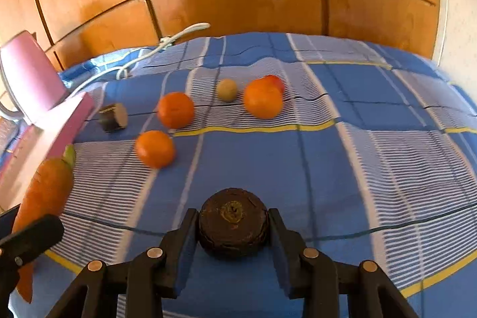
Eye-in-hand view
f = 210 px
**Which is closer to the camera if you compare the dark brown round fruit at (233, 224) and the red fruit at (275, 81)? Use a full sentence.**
Between the red fruit at (275, 81) and the dark brown round fruit at (233, 224), the nearer to the camera turns out to be the dark brown round fruit.

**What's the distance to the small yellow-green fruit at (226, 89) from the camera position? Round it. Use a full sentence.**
Relative to the camera, the small yellow-green fruit at (226, 89) sits at a depth of 0.22 meters.

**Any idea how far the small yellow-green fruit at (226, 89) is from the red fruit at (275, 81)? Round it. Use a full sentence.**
The straight-line distance between the small yellow-green fruit at (226, 89) and the red fruit at (275, 81) is 0.06 meters.

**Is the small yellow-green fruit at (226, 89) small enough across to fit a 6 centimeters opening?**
yes

